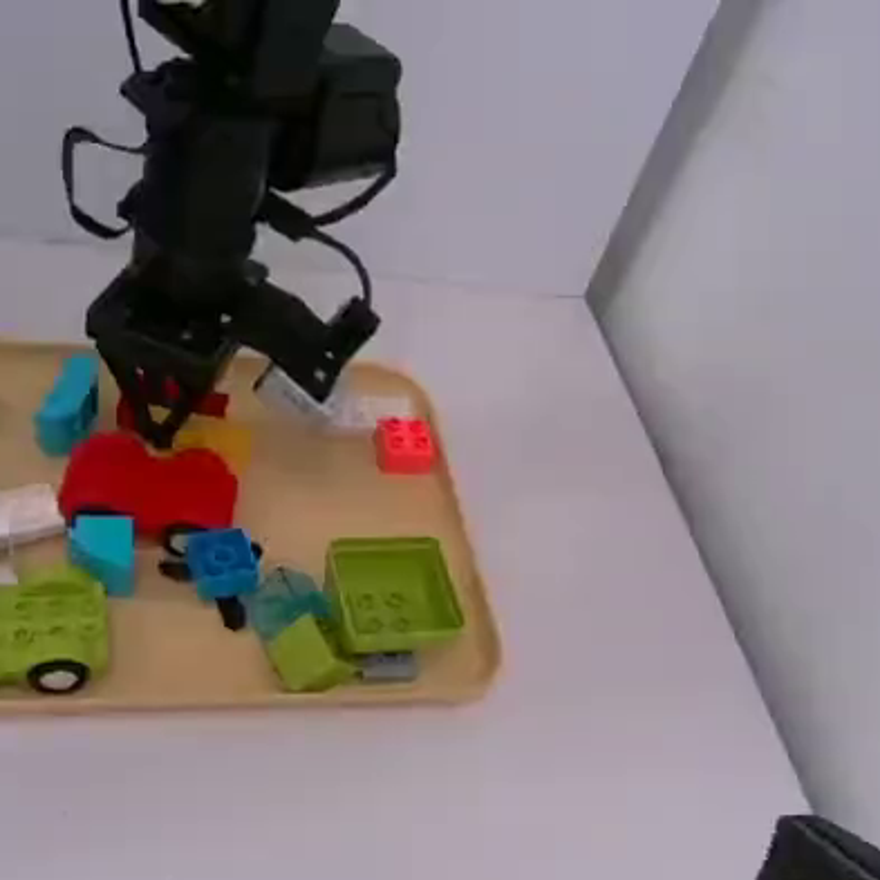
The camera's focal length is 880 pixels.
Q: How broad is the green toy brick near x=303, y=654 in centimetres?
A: About 3.3 centimetres.
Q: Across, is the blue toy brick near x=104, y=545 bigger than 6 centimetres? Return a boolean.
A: False
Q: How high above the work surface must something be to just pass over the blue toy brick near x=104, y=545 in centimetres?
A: About 3.5 centimetres.
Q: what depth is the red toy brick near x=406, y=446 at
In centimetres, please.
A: About 56.8 centimetres.
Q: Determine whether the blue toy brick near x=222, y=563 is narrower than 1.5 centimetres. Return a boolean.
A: False
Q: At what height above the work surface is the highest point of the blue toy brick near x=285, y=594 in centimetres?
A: About 2.3 centimetres.
